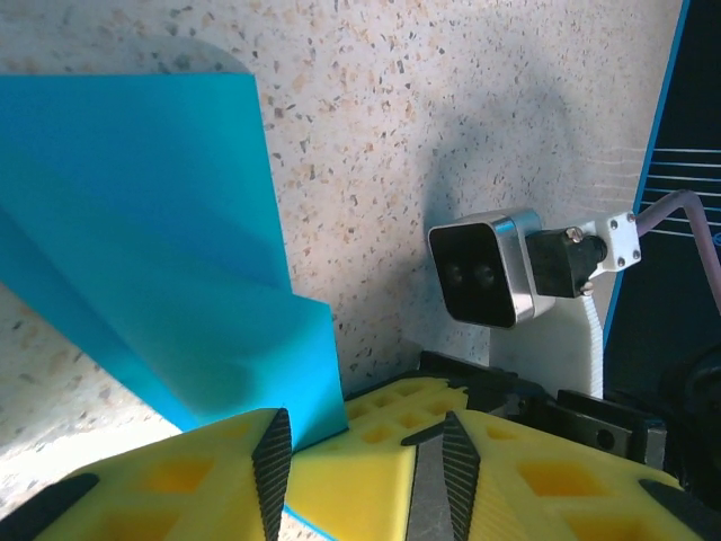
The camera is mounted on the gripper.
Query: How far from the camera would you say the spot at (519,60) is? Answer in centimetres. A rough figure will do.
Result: 23 cm.
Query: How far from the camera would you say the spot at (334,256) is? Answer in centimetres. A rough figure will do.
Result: 15 cm.
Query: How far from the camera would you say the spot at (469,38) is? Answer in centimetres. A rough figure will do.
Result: 19 cm.
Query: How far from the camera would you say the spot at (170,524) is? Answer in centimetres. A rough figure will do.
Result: 6 cm.
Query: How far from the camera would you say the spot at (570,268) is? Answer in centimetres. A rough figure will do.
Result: 14 cm.
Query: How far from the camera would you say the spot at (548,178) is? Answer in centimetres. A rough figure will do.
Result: 29 cm.
